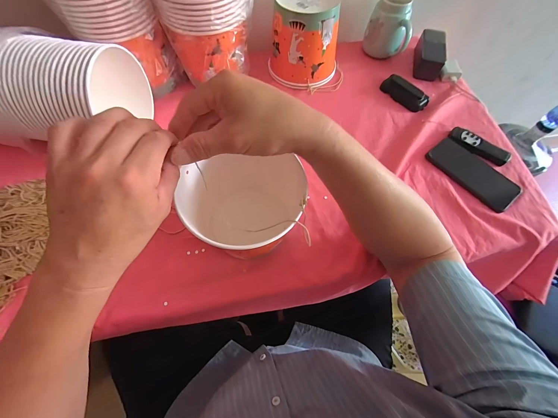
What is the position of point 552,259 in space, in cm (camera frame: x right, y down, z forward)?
(49.8, 9.2, 43.3)

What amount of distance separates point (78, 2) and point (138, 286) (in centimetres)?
44.0

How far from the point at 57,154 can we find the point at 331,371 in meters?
0.38

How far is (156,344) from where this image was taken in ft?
1.93

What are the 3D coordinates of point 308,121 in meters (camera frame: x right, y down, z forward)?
(0.026, -0.078, 0.213)

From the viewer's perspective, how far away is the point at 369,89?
21.96 inches

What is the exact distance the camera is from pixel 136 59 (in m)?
0.44

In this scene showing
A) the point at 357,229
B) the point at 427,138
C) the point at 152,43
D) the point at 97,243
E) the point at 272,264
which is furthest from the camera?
the point at 427,138

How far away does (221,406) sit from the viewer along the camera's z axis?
0.988 feet

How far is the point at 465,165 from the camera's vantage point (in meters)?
0.47

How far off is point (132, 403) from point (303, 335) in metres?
0.41

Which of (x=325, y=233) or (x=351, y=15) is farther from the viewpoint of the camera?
(x=351, y=15)

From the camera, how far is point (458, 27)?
74.9 cm

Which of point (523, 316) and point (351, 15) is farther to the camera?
point (351, 15)

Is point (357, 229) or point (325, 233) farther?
point (325, 233)

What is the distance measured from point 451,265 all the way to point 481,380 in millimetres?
120

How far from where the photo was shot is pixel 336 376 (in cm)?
31.0

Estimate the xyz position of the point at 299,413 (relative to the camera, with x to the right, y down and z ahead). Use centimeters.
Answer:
(2.6, 25.4, 29.6)

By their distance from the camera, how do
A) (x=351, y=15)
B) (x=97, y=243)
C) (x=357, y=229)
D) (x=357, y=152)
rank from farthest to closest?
(x=351, y=15), (x=357, y=229), (x=357, y=152), (x=97, y=243)

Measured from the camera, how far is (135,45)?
1.408 feet

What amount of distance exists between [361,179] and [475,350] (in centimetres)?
18.7

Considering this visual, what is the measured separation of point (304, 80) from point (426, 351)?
0.54m

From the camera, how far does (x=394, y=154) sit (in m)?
0.47
